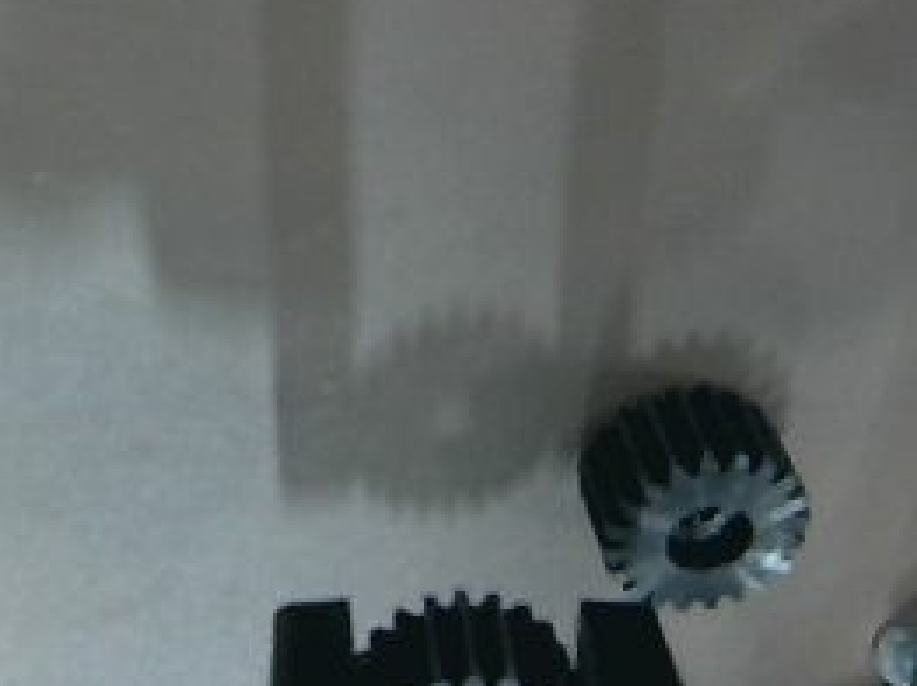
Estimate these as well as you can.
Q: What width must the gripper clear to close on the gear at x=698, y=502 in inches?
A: approx. 0.8 inches
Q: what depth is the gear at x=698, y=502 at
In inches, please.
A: approx. 6.4 inches
